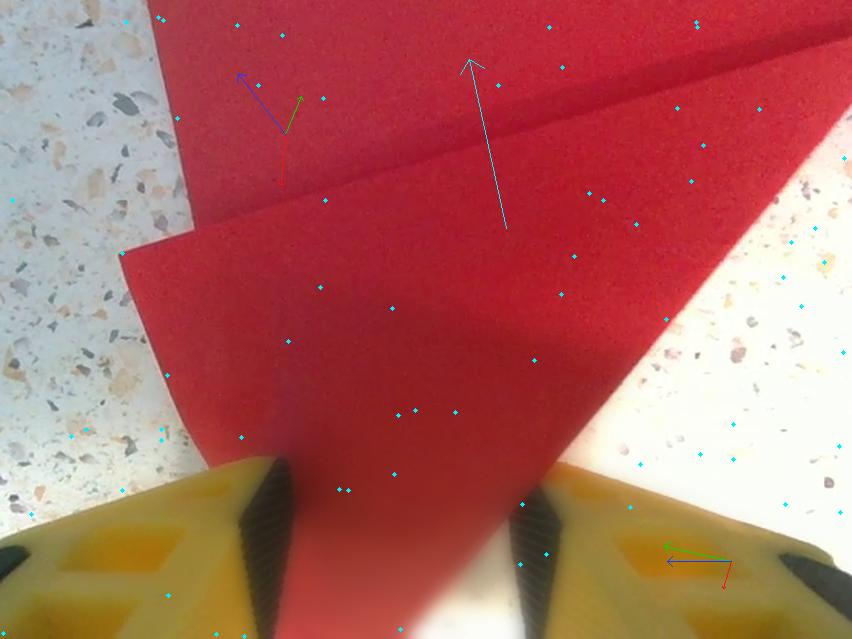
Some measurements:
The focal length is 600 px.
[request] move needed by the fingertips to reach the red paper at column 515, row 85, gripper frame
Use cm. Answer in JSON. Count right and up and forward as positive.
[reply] {"right_cm": 1.8, "up_cm": 5.5, "forward_cm": 3.3}
